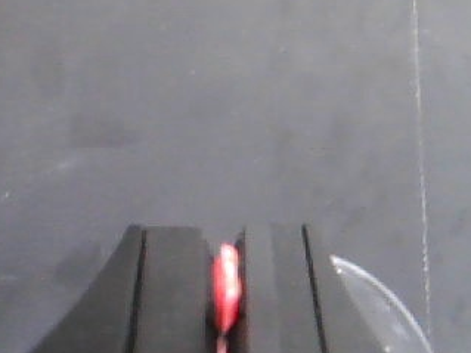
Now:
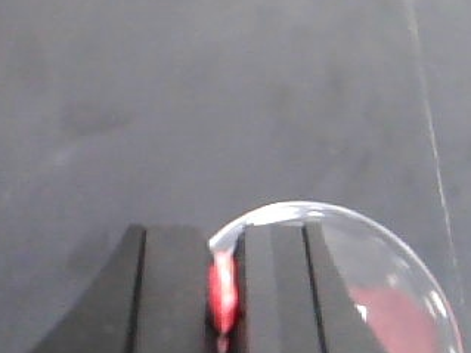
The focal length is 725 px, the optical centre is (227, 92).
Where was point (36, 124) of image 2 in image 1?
[44, 128]
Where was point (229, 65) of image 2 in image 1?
[239, 101]
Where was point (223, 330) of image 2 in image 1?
moved
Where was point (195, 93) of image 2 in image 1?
[203, 123]
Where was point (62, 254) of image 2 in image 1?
[53, 263]
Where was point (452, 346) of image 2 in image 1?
out of view
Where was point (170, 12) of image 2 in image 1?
[189, 39]
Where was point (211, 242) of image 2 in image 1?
hidden
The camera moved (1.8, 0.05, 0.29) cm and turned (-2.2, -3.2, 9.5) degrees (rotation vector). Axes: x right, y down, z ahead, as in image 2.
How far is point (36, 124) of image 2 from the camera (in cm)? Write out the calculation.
Same point in image 1: (44, 128)
Lens distortion: small
Without the rotation = (44, 128) rotated by (2.2, 3.2, -9.5) degrees = (93, 126)
Shift in x = 93 - 36 = 57 px
Pixels from centre = 93 - 227 = -134 px
Depth = (focal length * move right - pixels from centre * move ahead) / shift = (725 * 1.8 - (-134) * 0.29) / 57 = (1305 - (-38.86)) / 57 = 1343.86 / 57 = 23.6 cm
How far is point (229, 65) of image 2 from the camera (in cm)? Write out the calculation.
Same point in image 1: (239, 101)
Lens distortion: small
Without the rotation = (239, 101) rotated by (2.2, 3.2, -9.5) degrees = (278, 68)
Shift in x = 278 - 229 = 49 px
Pixels from centre = 278 - 227 = 51 px
Depth = (focal length * move right - pixels from centre * move ahead) / shift = (725 * 1.8 - 51 * 0.29) / 49 = (1305 - 14.79) / 49 = 1290.21 / 49 = 26.3 cm
